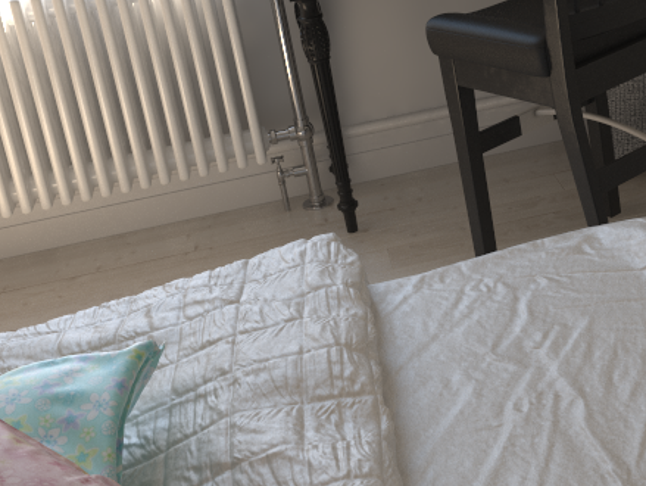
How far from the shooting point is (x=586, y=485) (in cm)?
130

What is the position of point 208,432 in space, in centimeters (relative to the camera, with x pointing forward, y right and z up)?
(143, -12, -20)

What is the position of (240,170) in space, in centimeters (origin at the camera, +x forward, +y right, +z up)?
(339, -21, 19)

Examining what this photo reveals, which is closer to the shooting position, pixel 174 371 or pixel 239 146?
pixel 174 371

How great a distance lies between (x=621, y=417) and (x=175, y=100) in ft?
6.69

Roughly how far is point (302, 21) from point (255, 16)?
347 millimetres

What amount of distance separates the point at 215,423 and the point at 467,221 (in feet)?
5.60

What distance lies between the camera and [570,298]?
1635mm

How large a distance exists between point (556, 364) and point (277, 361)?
12.5 inches

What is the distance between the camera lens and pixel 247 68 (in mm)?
3168

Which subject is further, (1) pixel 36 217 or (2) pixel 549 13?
(1) pixel 36 217

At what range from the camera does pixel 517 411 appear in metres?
1.44

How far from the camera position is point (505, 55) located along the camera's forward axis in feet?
7.79

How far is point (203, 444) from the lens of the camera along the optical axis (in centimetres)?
142

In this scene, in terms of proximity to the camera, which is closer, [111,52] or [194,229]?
[111,52]

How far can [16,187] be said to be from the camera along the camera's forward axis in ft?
10.5

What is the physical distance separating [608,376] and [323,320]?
13.3 inches

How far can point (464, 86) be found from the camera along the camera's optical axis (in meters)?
2.56

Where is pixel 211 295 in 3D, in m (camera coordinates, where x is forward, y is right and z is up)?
(1.70, -0.14, -0.06)

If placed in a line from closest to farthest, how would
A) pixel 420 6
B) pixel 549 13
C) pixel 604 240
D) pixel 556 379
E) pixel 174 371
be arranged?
pixel 556 379 → pixel 174 371 → pixel 604 240 → pixel 549 13 → pixel 420 6

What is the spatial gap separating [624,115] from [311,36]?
0.77 metres

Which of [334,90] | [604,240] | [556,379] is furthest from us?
[334,90]

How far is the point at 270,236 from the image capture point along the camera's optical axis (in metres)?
3.22
